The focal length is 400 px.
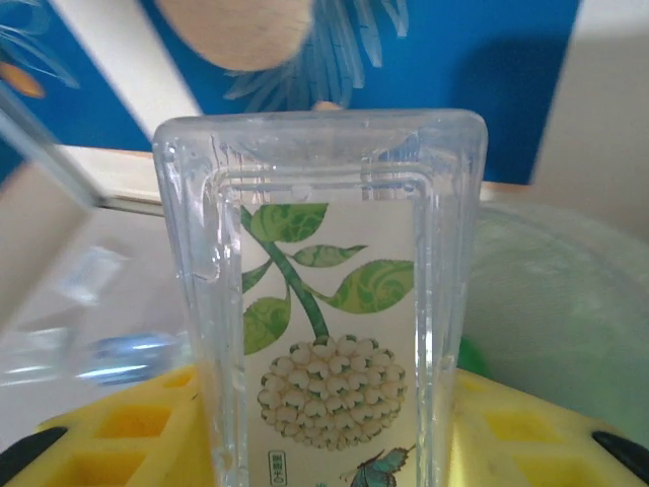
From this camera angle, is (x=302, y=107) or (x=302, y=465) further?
(x=302, y=107)

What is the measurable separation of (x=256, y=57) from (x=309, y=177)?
16.13 inches

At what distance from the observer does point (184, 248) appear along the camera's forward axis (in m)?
0.070

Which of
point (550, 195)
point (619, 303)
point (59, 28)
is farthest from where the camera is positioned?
point (59, 28)

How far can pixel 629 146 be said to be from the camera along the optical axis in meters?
0.362

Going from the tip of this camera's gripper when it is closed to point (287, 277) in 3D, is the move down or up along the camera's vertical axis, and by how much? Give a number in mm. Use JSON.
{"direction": "up", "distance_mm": 28}

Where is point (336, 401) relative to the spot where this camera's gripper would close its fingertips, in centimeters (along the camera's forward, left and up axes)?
(-2.4, -0.1, 0.6)

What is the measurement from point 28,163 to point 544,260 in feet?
2.768

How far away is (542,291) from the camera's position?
25.7cm

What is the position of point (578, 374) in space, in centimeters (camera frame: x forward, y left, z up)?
(25.1, -16.3, -8.3)

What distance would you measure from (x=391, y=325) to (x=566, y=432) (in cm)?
3.3

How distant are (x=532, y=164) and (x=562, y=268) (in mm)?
212

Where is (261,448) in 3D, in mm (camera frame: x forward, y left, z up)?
(70, 11, -37)

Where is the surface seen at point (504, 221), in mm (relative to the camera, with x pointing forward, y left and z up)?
(261, -120, 14)

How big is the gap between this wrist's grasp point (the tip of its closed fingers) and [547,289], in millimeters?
214

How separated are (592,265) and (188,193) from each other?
0.243 m

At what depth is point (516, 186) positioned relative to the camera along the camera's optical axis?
449 mm

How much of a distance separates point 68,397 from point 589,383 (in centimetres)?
63.6

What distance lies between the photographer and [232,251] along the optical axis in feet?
0.224

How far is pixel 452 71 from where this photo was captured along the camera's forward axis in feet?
1.189

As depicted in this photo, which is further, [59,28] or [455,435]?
[59,28]

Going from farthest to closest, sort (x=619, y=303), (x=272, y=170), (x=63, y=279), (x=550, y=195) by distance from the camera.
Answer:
(x=63, y=279) → (x=550, y=195) → (x=619, y=303) → (x=272, y=170)

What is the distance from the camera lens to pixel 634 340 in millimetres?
213

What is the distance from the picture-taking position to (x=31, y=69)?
57.3cm

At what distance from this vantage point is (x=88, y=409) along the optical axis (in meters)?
0.070

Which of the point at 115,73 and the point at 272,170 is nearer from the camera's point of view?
the point at 272,170

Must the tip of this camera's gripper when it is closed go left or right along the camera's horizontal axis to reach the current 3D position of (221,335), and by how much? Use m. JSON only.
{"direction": "left", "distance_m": 0.019}
